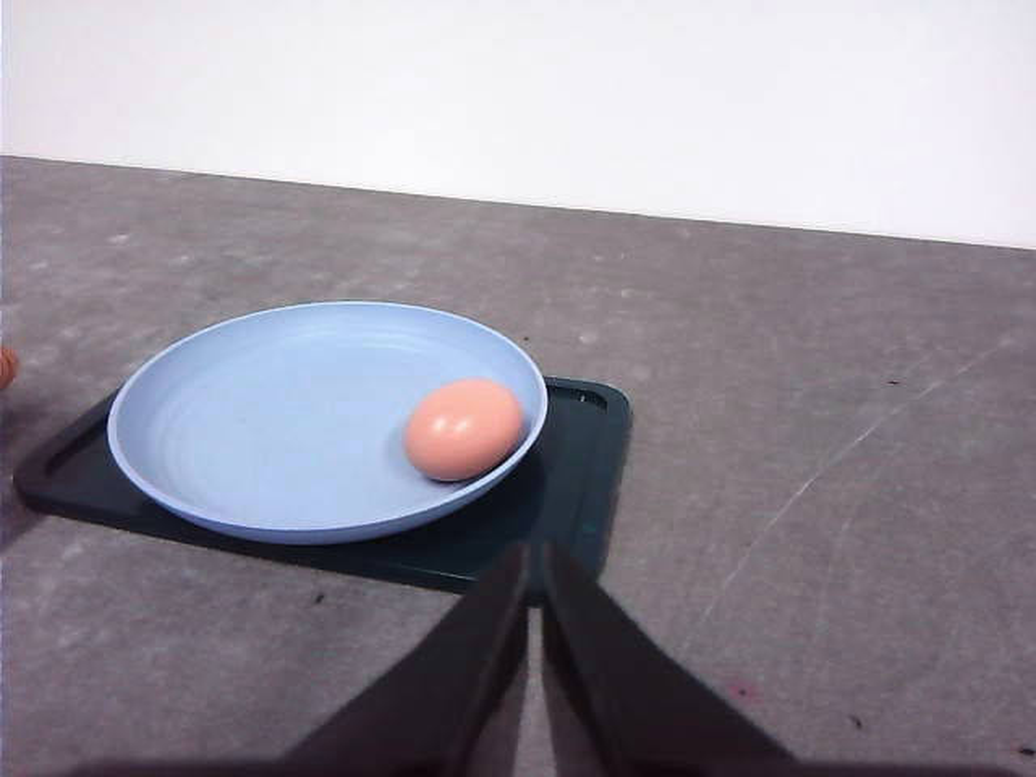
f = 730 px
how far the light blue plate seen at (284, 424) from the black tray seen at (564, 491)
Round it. Around 15 centimeters.
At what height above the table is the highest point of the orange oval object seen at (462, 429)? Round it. Its top is 5 centimeters up.
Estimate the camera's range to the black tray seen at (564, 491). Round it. The camera is 34 centimeters from the black tray seen at (564, 491).
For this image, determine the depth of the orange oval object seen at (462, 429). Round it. Looks like 32 centimeters.
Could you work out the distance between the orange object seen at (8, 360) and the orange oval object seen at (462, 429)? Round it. The distance is about 20 centimeters.
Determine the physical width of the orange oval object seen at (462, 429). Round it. 5 centimeters
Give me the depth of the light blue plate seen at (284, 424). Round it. The camera is 37 centimeters from the light blue plate seen at (284, 424).
